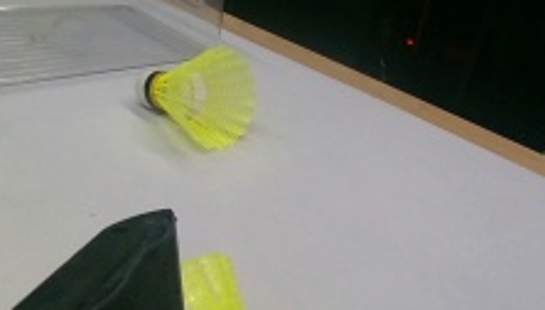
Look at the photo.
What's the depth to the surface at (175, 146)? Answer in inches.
About 14.1 in.
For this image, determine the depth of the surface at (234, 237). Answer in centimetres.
About 28.1 cm.
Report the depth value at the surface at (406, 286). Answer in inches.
About 10.4 in.
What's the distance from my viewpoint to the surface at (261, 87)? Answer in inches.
About 18.5 in.
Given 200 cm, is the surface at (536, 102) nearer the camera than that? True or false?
True.
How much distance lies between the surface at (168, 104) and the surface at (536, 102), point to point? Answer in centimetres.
About 148.4 cm.
